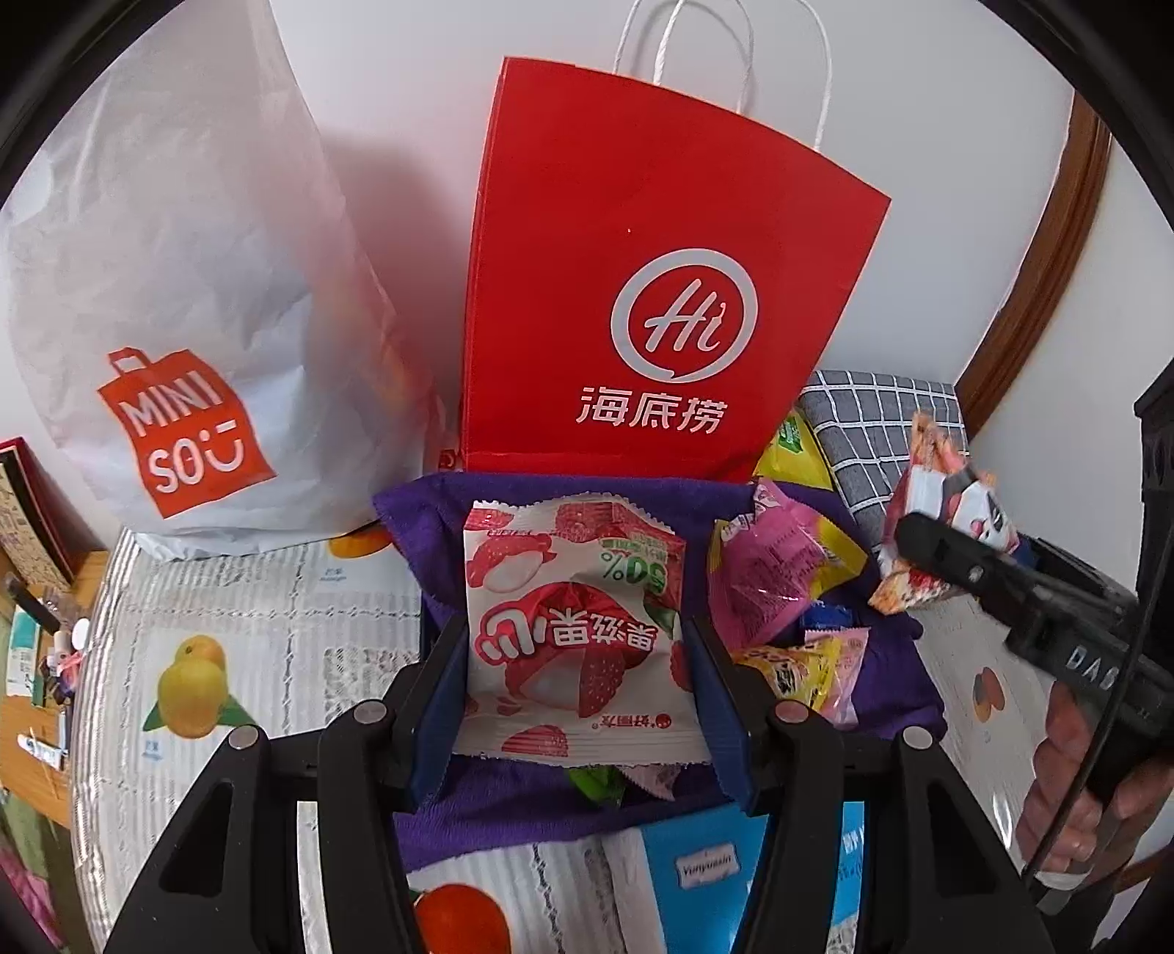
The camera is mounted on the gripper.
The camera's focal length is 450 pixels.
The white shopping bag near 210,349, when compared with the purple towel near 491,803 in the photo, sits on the left.
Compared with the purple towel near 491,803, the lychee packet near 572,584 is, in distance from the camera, closer.
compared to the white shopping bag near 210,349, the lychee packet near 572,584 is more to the right in this shot.
